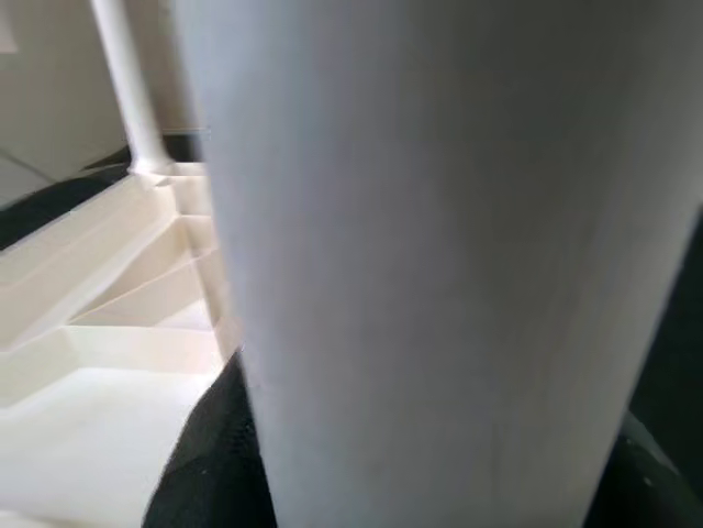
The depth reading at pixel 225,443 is 2.5 inches.
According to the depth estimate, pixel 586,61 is 1.7 inches from the camera.
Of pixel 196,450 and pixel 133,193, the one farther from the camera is pixel 133,193.
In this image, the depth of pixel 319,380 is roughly 2.4 inches.
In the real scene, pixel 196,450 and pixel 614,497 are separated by 2.4 inches, point to point.
